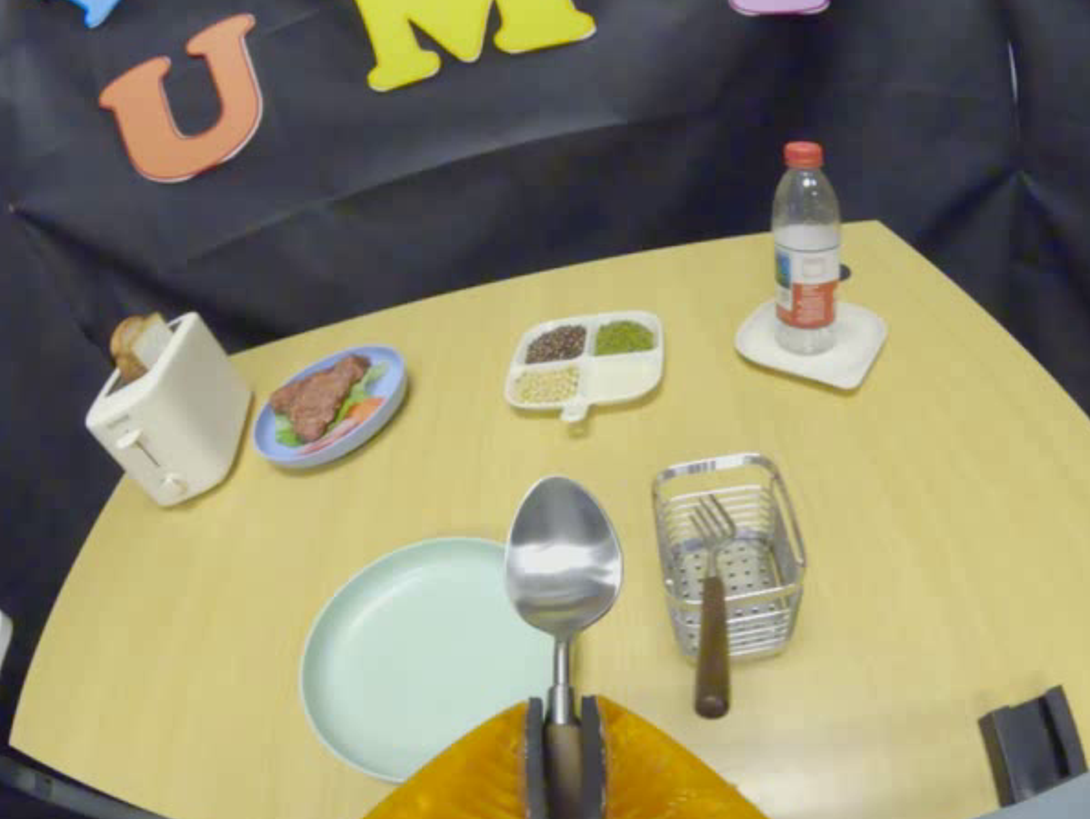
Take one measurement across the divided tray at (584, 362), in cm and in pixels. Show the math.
True size ≈ 15.8 cm
Opposite edges: (508, 378), (664, 357)
Apparent size = sqrt((664 - 508)^2 + (378 - 357)^2) = 157 px
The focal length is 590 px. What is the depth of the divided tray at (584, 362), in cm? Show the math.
Distance from the camera = focal length * true size / apparent size = 590 * 15.8 / 157 = 59.4 cm
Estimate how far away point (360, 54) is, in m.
0.631
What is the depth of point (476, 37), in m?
0.640
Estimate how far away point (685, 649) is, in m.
0.326
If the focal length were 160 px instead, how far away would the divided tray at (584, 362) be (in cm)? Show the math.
Distance from the camera = focal length * true size / apparent size = 160 * 15.8 / 157 = 16.1 cm
